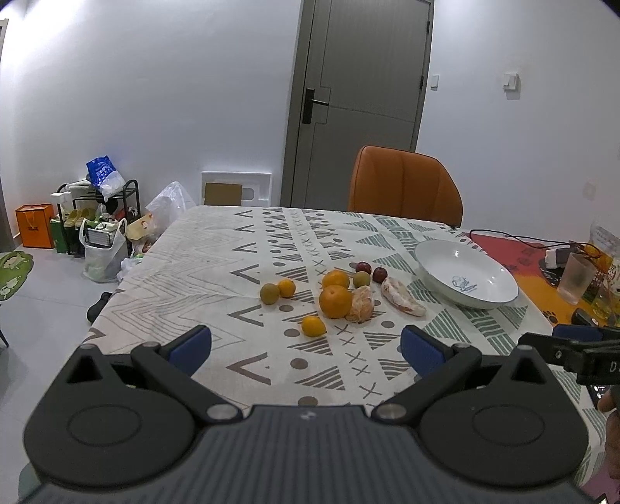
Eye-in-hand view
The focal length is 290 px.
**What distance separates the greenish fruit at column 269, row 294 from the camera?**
36.4 centimetres.

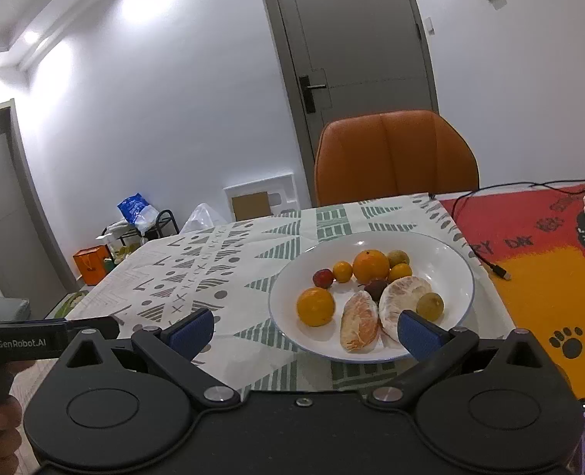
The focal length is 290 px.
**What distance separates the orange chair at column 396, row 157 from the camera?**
77.7 centimetres.

